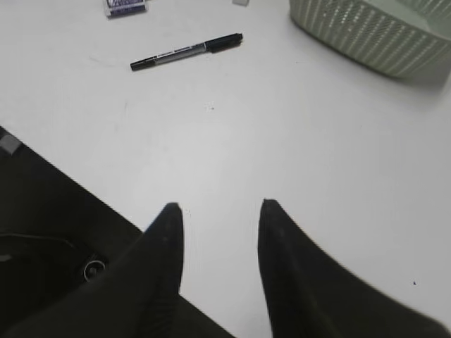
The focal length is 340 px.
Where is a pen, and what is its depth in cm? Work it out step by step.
Pixel: (185, 51)
Edge pixels: (131, 69), (242, 38)
Size in pixels = sqrt((242 - 131)**2 + (69 - 38)**2) = 115 px
Actual size ~ 13.5 cm
Distance from the camera = focal length * actual size / size in pixels = 340 * 13.5 / 115 = 39.9 cm
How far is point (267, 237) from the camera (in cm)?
10.4
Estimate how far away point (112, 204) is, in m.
0.334
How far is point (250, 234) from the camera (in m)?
0.332
